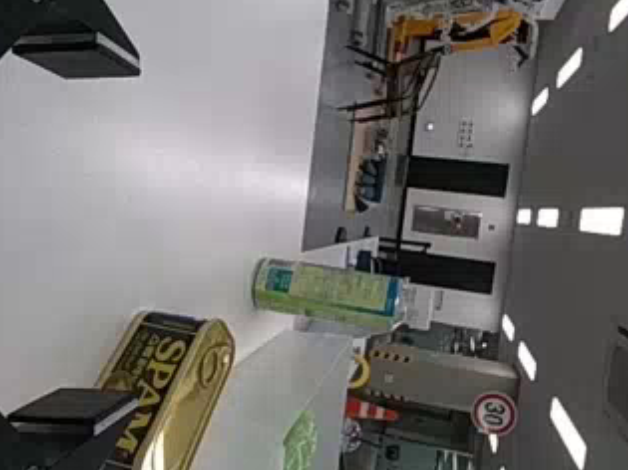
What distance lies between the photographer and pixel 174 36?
284 millimetres

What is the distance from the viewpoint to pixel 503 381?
7.452 m

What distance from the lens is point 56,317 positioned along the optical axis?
0.223 m

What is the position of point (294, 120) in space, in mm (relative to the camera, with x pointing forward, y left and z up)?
(515, 23, 136)

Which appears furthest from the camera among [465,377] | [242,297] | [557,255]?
[465,377]

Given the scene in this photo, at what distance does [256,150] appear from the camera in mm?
425

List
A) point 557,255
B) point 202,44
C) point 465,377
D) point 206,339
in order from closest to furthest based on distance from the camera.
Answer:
point 206,339 → point 202,44 → point 557,255 → point 465,377

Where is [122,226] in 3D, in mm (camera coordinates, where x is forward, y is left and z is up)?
(259, 110, 5)

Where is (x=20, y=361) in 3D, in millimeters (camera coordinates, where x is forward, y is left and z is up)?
(207, 134, -58)

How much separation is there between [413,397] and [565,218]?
4.207 m

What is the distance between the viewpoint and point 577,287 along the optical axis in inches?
200.75

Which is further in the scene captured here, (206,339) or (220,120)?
(220,120)

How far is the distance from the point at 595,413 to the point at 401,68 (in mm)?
3798

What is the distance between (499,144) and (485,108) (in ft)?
2.931

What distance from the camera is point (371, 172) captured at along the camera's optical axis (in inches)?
203.72

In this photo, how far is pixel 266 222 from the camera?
46.8cm

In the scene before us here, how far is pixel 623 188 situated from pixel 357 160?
2.778 metres

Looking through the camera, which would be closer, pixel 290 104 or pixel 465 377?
pixel 290 104

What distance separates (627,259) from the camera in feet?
12.478

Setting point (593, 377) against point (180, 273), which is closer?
point (180, 273)

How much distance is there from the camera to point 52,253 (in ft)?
0.708

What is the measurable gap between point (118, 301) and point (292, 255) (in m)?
0.316

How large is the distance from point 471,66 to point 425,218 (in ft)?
12.071
